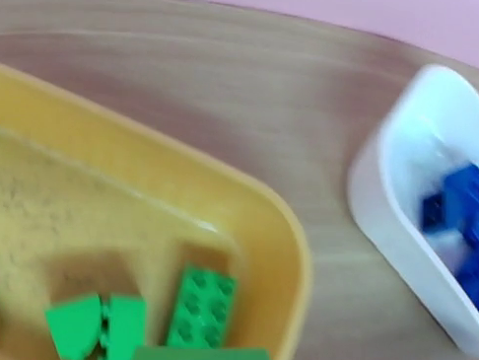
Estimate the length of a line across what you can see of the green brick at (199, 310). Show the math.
Actual size ≈ 3.1 cm
Edge pixels: (176, 305), (229, 317)
Apparent size = √((229 − 176)² + (317 − 305)²) = 54 px
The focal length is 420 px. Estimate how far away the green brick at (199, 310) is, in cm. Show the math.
Distance = focal length × actual size ÷ apparent size = 420 × 3.1 ÷ 54 = 24.1 cm
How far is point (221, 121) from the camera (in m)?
0.29
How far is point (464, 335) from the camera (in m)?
0.26
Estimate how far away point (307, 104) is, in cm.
31.3
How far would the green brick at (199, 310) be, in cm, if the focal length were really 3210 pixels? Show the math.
Distance = focal length × actual size ÷ apparent size = 3210 × 3.1 ÷ 54 = 184.3 cm
